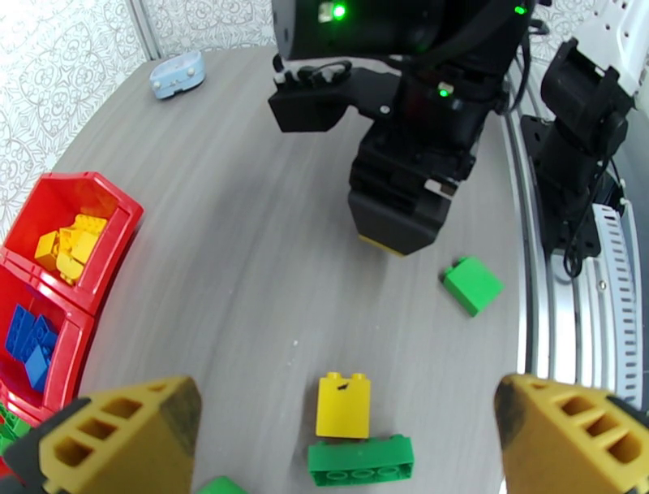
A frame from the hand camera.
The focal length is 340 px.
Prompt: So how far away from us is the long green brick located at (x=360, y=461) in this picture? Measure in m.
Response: Close to 0.167 m.

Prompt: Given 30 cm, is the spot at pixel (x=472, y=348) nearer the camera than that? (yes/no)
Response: yes

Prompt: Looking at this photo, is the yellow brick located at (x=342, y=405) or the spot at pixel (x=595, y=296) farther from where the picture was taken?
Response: The spot at pixel (x=595, y=296), it's more distant.

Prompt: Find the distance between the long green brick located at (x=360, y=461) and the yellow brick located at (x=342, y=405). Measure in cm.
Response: It's about 3.9 cm.

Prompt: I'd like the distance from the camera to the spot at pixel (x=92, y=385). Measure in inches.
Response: The depth is 8.9 in.

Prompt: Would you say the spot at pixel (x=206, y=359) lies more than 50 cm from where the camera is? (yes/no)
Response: no

